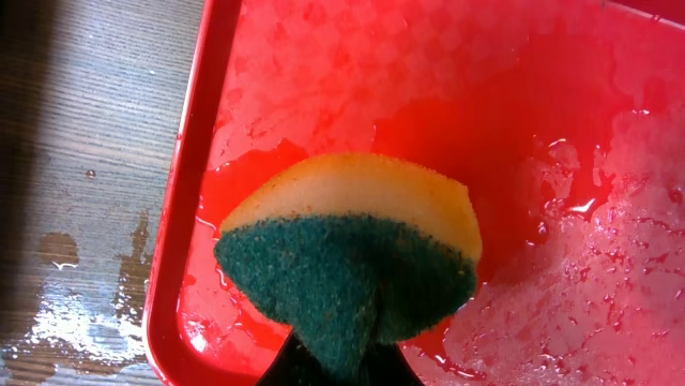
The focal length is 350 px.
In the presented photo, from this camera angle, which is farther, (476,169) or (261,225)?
(476,169)

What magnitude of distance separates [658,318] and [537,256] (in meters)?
0.101

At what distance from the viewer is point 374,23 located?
0.645ft

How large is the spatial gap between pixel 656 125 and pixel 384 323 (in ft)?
0.808

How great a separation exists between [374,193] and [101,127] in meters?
0.187

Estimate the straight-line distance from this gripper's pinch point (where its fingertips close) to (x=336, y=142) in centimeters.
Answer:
12.4

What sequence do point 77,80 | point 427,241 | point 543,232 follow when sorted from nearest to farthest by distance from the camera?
point 427,241 < point 77,80 < point 543,232

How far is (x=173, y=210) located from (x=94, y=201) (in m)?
0.049

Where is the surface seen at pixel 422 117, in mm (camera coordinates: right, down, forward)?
(47, -45, 205)

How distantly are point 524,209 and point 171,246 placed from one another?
210 millimetres

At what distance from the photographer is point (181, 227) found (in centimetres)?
19.3

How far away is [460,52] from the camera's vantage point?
0.664 feet

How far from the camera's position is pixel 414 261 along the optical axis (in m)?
0.069

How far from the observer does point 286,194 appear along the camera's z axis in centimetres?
7.5

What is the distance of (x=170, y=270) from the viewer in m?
0.193

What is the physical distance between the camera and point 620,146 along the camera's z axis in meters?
0.216

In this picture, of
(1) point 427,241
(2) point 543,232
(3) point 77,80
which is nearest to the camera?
(1) point 427,241

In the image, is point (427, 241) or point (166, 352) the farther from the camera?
point (166, 352)

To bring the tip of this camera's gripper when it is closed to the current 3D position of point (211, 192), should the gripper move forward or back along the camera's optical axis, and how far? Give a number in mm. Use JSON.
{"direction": "forward", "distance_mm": 103}

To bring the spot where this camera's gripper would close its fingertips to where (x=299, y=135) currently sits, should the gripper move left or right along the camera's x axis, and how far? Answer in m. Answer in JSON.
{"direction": "left", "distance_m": 0.024}

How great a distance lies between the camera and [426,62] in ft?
0.662

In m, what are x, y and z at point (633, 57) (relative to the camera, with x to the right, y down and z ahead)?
(0.176, -0.083, 0.209)

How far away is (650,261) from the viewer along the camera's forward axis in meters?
0.227

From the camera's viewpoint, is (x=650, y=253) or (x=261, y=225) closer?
(x=261, y=225)

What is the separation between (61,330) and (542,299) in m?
0.295

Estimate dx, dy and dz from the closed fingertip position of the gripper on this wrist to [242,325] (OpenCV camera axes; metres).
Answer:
(-0.059, 0.045, 0.113)

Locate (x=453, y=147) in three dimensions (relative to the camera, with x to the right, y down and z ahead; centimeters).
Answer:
(6.6, -2.8, 20.9)
